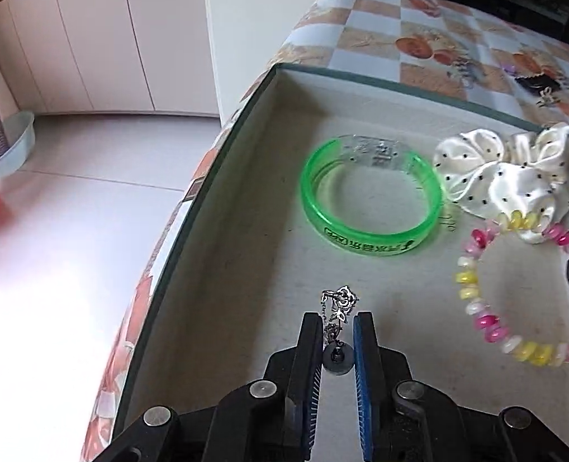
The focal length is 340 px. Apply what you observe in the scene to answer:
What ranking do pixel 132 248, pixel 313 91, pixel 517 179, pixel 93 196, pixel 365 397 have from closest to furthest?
pixel 365 397, pixel 517 179, pixel 313 91, pixel 132 248, pixel 93 196

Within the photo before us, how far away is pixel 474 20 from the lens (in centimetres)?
39.9

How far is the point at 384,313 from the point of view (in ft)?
0.486

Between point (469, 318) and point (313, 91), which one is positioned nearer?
point (469, 318)

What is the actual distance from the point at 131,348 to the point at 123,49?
3.340 ft

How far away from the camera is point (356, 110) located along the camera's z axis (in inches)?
8.73

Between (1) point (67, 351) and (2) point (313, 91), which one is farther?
(1) point (67, 351)

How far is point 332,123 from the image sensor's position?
224 mm

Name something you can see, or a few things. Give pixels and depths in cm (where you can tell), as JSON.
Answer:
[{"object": "white polka-dot scrunchie", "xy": [507, 170], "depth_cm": 16.0}, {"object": "white tray", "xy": [252, 113], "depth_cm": 18.5}, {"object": "small silver charm earring", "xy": [338, 306], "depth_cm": 13.1}, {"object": "green bangle", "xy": [368, 204]}]

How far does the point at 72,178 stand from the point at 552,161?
124.8cm

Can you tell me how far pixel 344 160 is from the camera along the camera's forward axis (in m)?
0.200

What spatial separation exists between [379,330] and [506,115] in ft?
0.562

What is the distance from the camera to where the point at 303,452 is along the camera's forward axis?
0.221ft

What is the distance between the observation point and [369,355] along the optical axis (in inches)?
3.61

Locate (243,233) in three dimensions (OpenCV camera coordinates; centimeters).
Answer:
(-2.1, 0.1, 17.6)

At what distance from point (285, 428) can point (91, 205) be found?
3.515ft

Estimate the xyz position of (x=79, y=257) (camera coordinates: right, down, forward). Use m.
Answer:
(-0.589, 0.071, 0.855)

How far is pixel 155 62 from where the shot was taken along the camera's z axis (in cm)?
88.3
